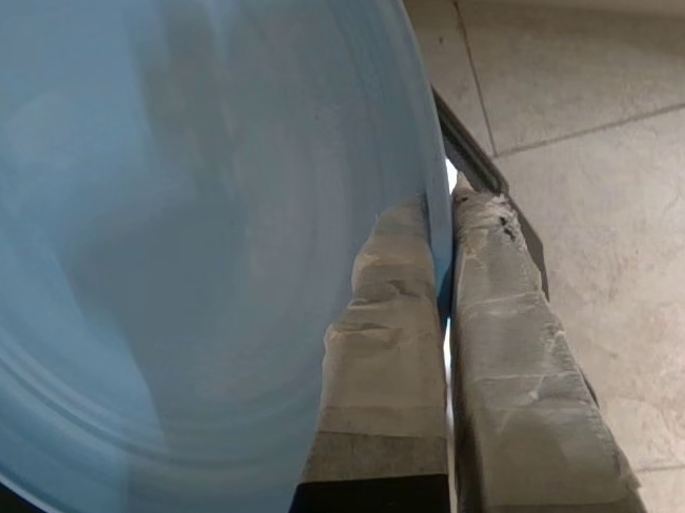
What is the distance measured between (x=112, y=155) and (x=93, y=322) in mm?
49

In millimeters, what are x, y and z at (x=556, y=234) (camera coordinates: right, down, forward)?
(205, -21, 633)

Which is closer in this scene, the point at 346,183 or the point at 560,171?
the point at 346,183

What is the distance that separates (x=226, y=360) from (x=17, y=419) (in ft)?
0.22

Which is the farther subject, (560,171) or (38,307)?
(560,171)

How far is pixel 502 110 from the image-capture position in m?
0.64

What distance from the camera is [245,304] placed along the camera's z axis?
170mm

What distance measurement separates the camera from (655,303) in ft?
1.98

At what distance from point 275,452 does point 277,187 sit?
68 millimetres

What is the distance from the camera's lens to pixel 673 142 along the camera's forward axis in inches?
22.86

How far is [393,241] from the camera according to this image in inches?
4.46

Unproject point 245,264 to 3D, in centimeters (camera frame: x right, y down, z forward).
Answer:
(-2.3, 0.2, 16.6)

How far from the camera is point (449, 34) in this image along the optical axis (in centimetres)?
65.8

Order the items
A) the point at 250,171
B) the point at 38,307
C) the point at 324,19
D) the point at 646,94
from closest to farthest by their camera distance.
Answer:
the point at 324,19
the point at 250,171
the point at 38,307
the point at 646,94

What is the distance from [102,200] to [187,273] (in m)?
0.03

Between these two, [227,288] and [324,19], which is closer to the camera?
[324,19]

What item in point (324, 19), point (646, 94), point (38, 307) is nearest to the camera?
point (324, 19)

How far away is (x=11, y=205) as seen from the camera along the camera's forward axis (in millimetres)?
186

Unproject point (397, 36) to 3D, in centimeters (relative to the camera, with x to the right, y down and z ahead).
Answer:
(0.9, -3.5, 10.6)

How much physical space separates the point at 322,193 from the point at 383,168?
1.9 centimetres

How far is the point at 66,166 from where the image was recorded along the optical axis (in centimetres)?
17.7

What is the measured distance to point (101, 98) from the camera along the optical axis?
0.543 feet

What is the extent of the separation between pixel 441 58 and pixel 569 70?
127 mm
